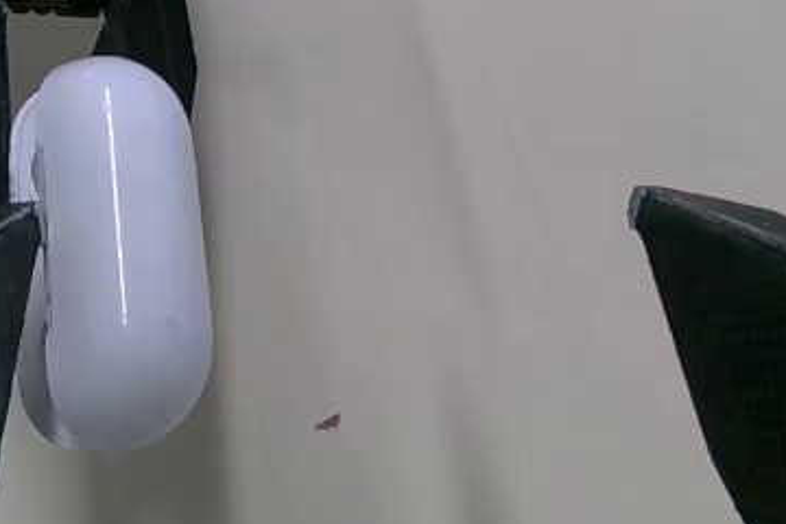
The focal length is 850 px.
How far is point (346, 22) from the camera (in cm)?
28.0
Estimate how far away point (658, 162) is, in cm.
28.0
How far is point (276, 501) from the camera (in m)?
0.203
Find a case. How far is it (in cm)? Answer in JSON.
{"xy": [116, 256], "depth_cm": 10.5}
